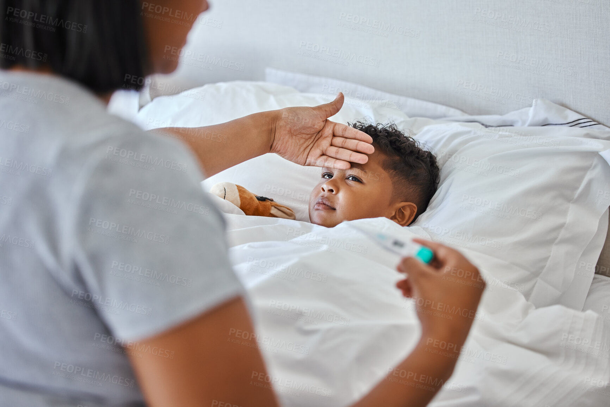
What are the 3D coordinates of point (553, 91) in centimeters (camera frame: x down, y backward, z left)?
(-32, -128, -71)

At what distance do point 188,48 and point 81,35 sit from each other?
5.32ft

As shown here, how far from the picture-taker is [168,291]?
36 centimetres

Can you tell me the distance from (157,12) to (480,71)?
118 centimetres

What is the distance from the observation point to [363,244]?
2.60 ft

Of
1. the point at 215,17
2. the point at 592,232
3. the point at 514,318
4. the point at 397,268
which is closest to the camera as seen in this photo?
the point at 397,268

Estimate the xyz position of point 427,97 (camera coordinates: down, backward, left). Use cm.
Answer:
(-35, -148, -41)

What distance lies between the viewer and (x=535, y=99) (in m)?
1.27

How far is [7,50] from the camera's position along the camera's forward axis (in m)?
0.41

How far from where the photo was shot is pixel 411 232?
0.91 m

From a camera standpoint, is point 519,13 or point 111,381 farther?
point 519,13

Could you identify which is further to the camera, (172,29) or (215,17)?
(215,17)

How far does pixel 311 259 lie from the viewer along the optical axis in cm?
73

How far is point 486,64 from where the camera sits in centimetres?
137

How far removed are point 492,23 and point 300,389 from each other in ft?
3.96

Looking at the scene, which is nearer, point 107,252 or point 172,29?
point 107,252

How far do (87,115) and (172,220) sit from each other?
0.38 feet

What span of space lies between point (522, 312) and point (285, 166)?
2.50ft

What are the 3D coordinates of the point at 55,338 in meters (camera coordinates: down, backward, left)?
(0.12, -0.41, 0.23)

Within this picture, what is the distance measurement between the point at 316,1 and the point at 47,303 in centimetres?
149

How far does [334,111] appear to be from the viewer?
1.12 m

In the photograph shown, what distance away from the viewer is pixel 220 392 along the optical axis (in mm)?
400

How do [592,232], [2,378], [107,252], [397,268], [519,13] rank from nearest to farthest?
[107,252], [2,378], [397,268], [592,232], [519,13]
